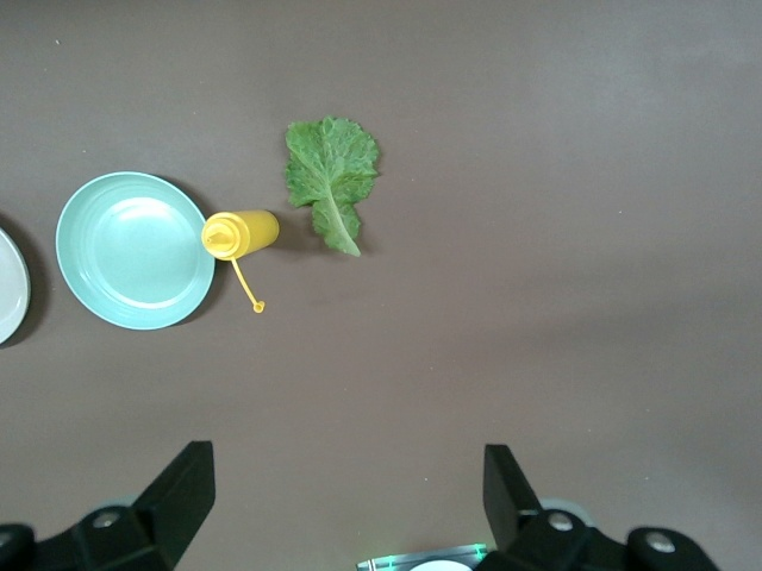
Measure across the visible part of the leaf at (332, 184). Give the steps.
True size ≈ 15.8 cm
Edges: (332, 117), (332, 248)
Size in the image = 248 - 117 = 131 px
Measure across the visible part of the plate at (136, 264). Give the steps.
True size ≈ 19.9 cm
Edges: (115, 172), (151, 329)
Size in the image = sqrt((151 - 115)^2 + (329 - 172)^2) = 161 px
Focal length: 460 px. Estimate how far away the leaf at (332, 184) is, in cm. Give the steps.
Distance = focal length * true size / size in the image = 460 * 15.8 / 131 = 55.5 cm
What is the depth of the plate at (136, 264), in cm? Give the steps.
Distance = focal length * true size / size in the image = 460 * 19.9 / 161 = 56.9 cm
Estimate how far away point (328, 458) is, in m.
0.653
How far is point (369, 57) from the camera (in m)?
0.547
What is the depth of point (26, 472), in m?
0.659
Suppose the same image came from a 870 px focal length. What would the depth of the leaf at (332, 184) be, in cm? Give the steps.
Distance = focal length * true size / size in the image = 870 * 15.8 / 131 = 104.9 cm
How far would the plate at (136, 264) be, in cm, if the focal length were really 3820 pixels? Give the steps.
Distance = focal length * true size / size in the image = 3820 * 19.9 / 161 = 472.2 cm
